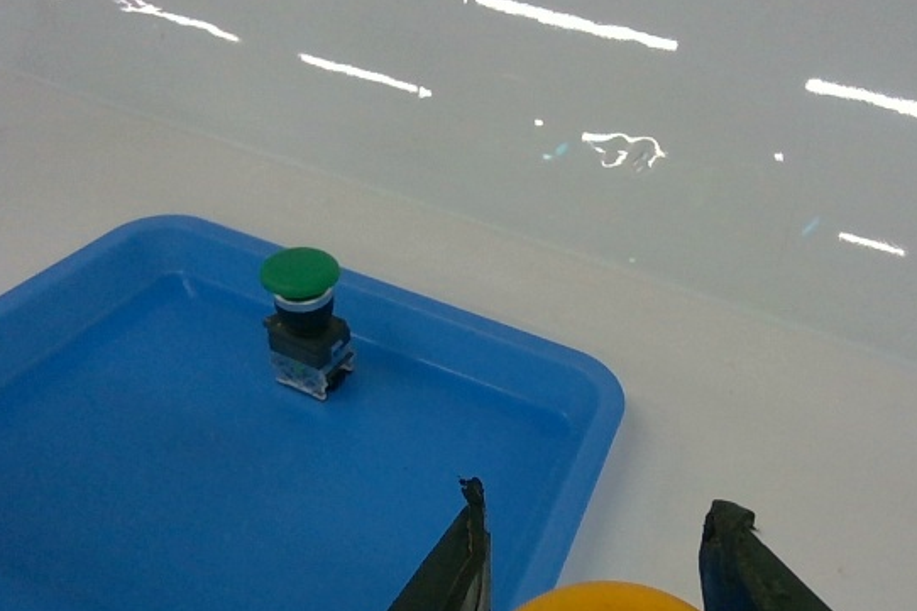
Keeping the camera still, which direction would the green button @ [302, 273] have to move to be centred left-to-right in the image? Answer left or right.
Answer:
Right.
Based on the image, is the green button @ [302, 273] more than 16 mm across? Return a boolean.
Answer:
True
